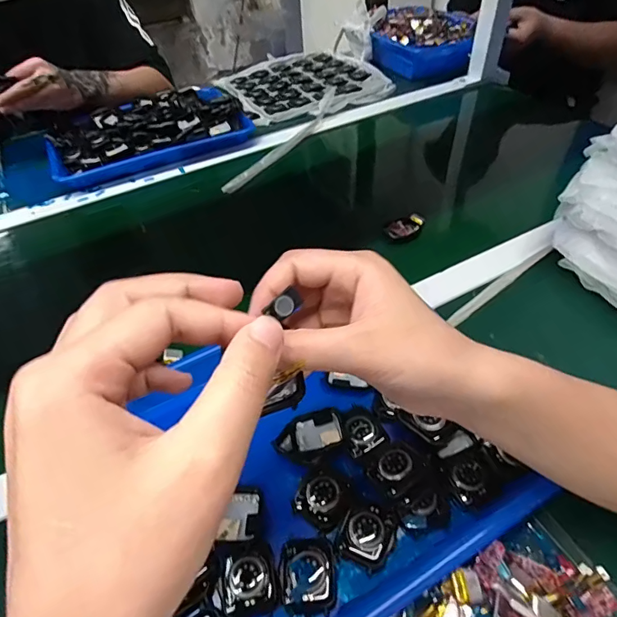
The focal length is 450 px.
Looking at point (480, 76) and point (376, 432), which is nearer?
point (376, 432)

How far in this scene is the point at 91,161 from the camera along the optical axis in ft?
2.301

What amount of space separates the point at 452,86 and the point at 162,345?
0.920 meters

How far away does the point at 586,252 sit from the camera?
0.464m

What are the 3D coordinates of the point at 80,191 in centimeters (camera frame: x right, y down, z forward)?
(-35.3, -18.1, 68.9)

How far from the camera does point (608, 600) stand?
0.286 m

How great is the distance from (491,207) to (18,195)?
1.293m

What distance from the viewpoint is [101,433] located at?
11.6cm

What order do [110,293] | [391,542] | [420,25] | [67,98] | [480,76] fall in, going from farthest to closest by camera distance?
[420,25], [480,76], [67,98], [391,542], [110,293]

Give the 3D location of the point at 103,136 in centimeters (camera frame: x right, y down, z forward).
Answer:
(-34.4, -28.8, 74.7)

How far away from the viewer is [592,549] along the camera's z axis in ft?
1.013

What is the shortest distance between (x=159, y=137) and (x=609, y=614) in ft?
2.592

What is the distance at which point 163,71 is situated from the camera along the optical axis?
0.966 metres

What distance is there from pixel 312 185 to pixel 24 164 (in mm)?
1480

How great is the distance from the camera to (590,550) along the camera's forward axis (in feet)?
1.014

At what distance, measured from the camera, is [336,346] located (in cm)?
20.6

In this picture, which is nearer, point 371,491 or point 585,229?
point 371,491

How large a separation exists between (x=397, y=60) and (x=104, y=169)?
61.9 cm

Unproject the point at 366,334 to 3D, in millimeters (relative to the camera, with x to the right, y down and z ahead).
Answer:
(27, 12, 208)

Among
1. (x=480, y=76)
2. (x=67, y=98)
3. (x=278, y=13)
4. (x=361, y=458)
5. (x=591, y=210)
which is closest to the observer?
(x=361, y=458)

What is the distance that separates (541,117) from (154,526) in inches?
53.88

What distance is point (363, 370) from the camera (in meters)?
0.205

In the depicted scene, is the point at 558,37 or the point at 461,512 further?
the point at 558,37
